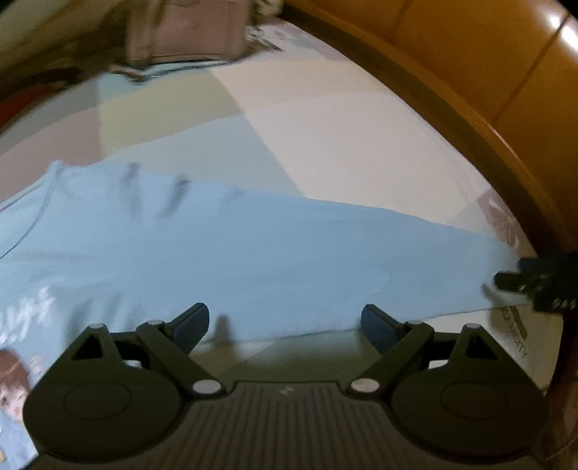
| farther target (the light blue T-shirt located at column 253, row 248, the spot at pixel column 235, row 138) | spot at pixel column 235, row 138 |
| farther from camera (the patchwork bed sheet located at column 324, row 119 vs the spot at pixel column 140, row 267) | patchwork bed sheet located at column 324, row 119 |
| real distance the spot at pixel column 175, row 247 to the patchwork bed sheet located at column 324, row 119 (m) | 0.247 |
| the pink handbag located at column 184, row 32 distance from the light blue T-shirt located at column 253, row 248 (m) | 0.377 |
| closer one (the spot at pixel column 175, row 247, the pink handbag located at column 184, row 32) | spot at pixel column 175, row 247 |
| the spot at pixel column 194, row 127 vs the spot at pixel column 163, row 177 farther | spot at pixel column 194, row 127 |
